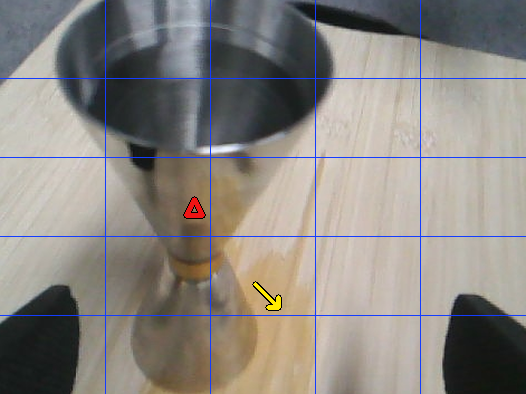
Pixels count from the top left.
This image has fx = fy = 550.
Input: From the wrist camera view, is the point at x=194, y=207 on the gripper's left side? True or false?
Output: True.
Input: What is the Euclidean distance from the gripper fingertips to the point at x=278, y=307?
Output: 7.7 cm.
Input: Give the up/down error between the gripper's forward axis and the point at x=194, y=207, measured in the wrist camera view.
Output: Up 3.0 cm.
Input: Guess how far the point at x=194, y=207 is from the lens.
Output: 10.1 cm.
